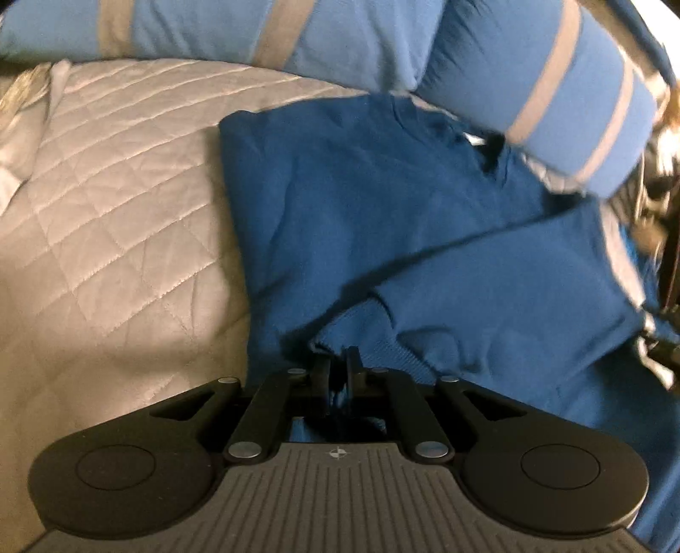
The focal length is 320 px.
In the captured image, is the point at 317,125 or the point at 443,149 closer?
the point at 317,125

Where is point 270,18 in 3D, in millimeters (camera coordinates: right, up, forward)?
(-70, 276, 234)

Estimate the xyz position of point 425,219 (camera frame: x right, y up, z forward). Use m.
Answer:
(0.065, 0.048, 0.227)

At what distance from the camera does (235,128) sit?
20.5 cm

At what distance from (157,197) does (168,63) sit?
21.0 centimetres

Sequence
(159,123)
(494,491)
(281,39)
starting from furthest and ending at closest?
(281,39), (159,123), (494,491)

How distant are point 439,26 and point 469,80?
0.085 metres

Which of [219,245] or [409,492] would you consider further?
[219,245]

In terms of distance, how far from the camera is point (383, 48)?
28.2 cm

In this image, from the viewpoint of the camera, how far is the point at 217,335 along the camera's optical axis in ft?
0.518

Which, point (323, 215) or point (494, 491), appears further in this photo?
point (323, 215)

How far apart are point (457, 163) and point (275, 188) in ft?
0.682

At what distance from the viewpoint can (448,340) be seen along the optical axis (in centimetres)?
18.1

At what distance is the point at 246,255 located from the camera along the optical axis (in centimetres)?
17.4

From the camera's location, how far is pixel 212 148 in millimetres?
222

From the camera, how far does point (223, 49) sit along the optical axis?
25.7 centimetres

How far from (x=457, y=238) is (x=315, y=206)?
112 millimetres

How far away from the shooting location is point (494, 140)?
339mm

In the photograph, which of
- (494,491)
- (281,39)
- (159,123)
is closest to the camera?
(494,491)

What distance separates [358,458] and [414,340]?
11.9 cm

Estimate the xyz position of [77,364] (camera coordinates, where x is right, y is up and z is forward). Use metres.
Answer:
(-0.140, -0.043, 0.121)

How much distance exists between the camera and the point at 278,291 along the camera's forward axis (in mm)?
162

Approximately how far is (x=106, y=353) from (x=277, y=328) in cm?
9.7
